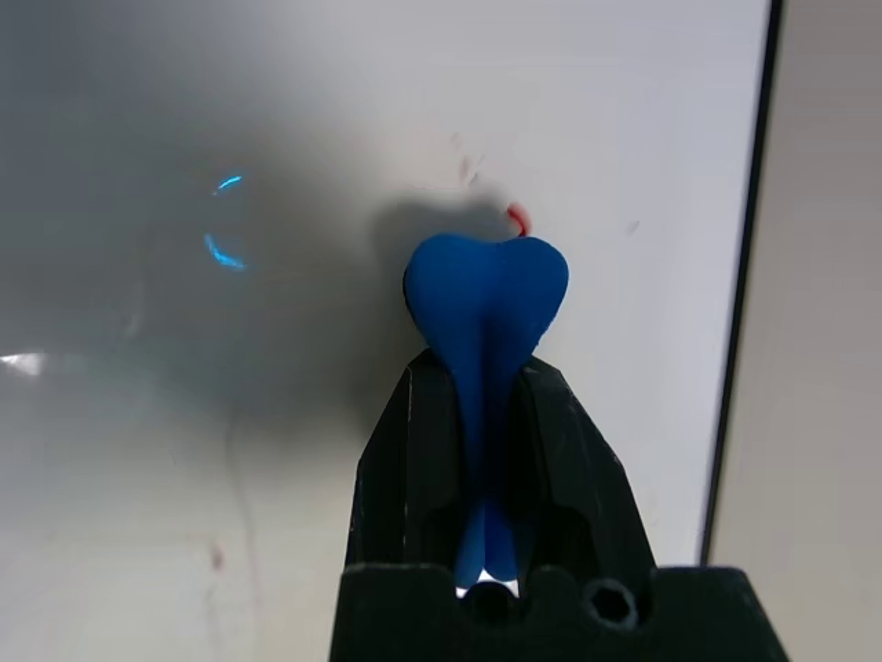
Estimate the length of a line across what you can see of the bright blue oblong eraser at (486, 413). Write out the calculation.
True size ≈ 6.9 cm
Edge pixels: (486, 240), (486, 568)
Size in the image = 568 - 240 = 328 px
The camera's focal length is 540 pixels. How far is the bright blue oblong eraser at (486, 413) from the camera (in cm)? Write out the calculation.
Depth = focal length × true size / size in the image = 540 × 6.9 / 328 = 11.4 cm
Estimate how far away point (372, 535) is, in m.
0.08
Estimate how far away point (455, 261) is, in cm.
11.6
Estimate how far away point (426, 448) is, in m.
0.09
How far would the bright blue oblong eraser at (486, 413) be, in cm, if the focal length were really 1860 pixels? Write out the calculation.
Depth = focal length × true size / size in the image = 1860 × 6.9 / 328 = 39.1 cm
